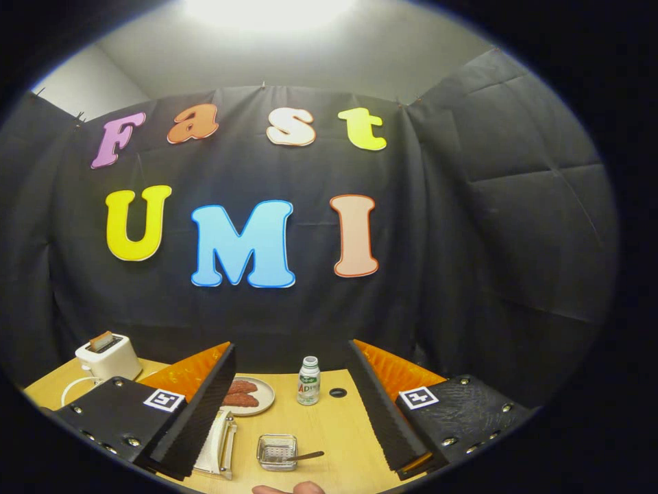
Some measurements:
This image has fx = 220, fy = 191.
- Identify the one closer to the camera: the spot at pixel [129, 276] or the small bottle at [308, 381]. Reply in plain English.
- The small bottle at [308, 381] is nearer the lens.
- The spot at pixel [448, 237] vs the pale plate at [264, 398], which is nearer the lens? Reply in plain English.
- It's the pale plate at [264, 398].
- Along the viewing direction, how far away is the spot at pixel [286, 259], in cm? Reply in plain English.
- 70 cm, roughly.
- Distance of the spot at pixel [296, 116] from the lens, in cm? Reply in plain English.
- It's 75 cm away.
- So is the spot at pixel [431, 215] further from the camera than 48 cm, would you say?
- Yes.
